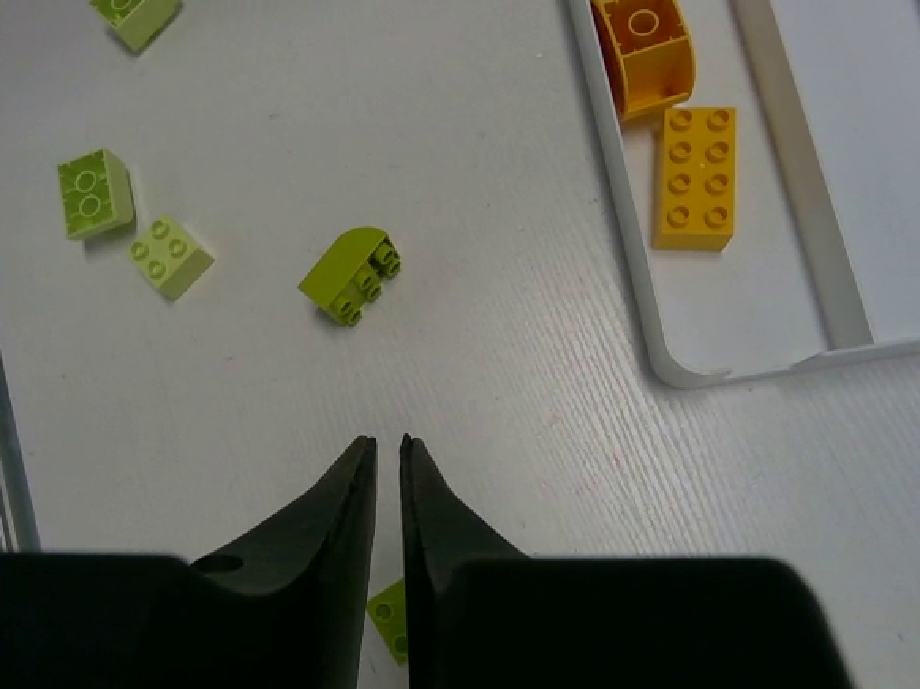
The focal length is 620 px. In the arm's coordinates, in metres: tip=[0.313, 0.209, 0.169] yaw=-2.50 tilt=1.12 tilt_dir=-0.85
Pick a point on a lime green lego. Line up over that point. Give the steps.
Lime green lego: at (348, 275)
Spot straight below the gripper: (454, 490)
Error right in the image ~ -0.047 m
Error up in the image ~ 0.100 m
Image right, in the arm's axes = (cos(yaw), sin(yaw)) = (cos(-2.50), sin(-2.50)) = (-0.801, -0.598)
Image up, in the arm's axes = (-sin(yaw), cos(yaw)) = (0.598, -0.801)
Move = error right * image right + error up * image up = -0.047 * (-0.801, -0.598) + 0.100 * (0.598, -0.801) = (0.097, -0.052) m
New position = tip + move = (0.313, 0.209) + (0.097, -0.052) = (0.410, 0.157) m
Length of the move = sqrt(0.097**2 + (-0.052)**2) = 0.110 m
Lined up before moving (within 0.02 m)? 0.110 >= 0.02, so no
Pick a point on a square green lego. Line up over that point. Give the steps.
Square green lego: at (388, 607)
Spot straight below the gripper: (454, 490)
Error right in the image ~ -0.029 m
Error up in the image ~ -0.053 m
Image right, in the arm's axes = (cos(yaw), sin(yaw)) = (cos(-2.50), sin(-2.50)) = (-0.801, -0.598)
Image up, in the arm's axes = (-sin(yaw), cos(yaw)) = (0.598, -0.801)
Move = error right * image right + error up * image up = -0.029 * (-0.801, -0.598) + (-0.053) * (0.598, -0.801) = (-0.008, 0.060) m
New position = tip + move = (0.313, 0.209) + (-0.008, 0.060) = (0.305, 0.269) m
Length of the move = sqrt((-0.008)**2 + 0.060**2) = 0.061 m
Lined up before moving (within 0.02 m)? 0.061 >= 0.02, so no
